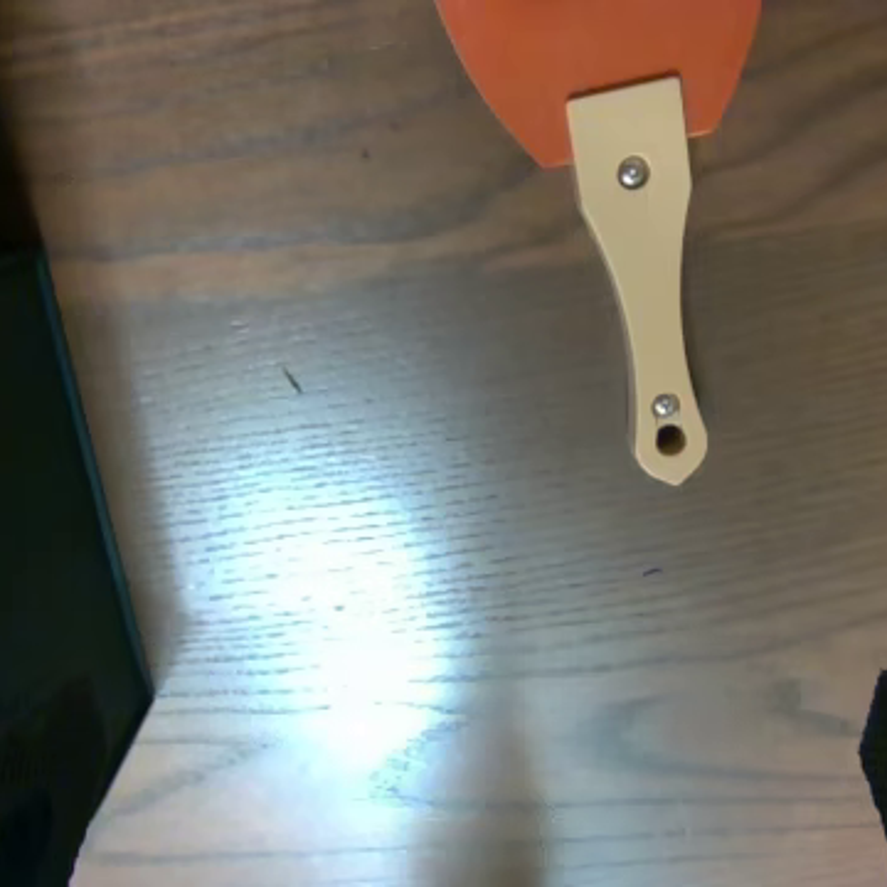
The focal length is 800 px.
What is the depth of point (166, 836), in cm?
34.7
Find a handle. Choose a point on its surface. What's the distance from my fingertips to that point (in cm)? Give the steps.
Where the fingertips would meet: at (476, 734), depth ≈ 9.5 cm
Handle: at (624, 121), depth ≈ 23.2 cm
Forward = object depth − fingertip depth = 23.2 − 9.5 = 13.7 cm
Right of the fingertips ≈ 4.3 cm
Down from the fingertips ≈ -12.8 cm
Distance = √(forward² + right² + down²) = √(13.7² + 4.3² + (-12.8)²) = 19.2 cm
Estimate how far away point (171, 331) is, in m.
0.269
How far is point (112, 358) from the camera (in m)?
0.272
